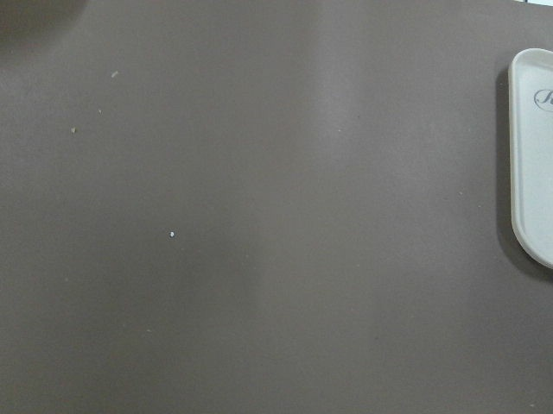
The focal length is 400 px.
How far from the spot at (194, 203) is the spot at (287, 157) in centimeters? A rough figure will do.
8cm

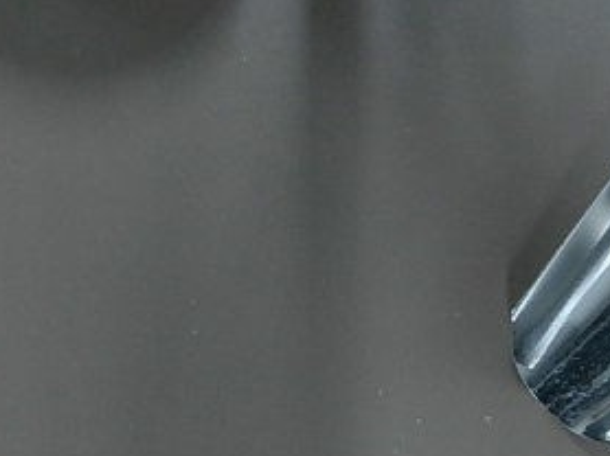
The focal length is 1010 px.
How far from the spot at (222, 33) is the spot at (246, 183) in centimeters? A rough figure will do.
6cm

